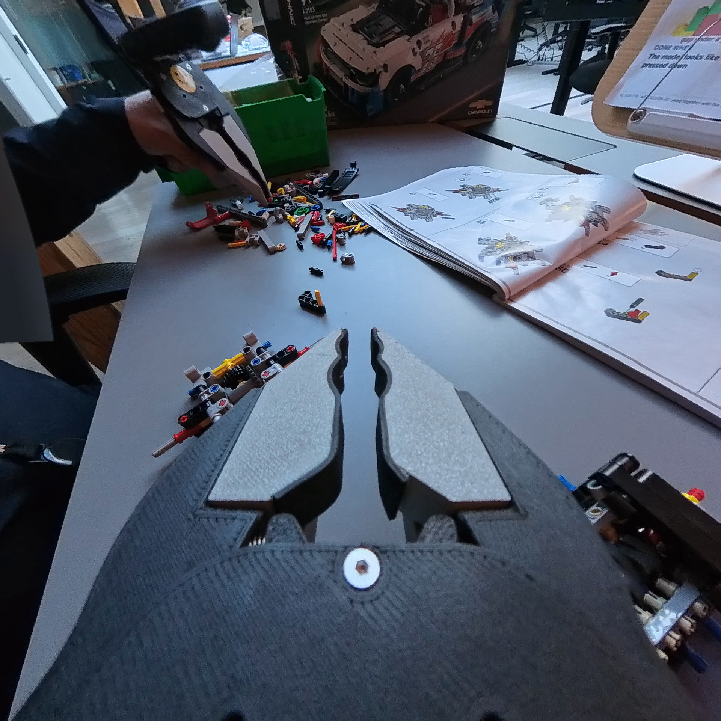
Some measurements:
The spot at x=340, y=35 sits 0.58 m from the camera.
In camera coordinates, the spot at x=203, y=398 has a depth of 0.20 m.
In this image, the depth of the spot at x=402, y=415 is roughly 0.09 m.
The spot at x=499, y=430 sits 0.08 m from the camera.
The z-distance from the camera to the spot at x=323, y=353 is 0.11 m.
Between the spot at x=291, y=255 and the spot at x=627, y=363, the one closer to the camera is the spot at x=627, y=363.
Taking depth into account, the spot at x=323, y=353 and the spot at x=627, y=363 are 0.20 m apart.
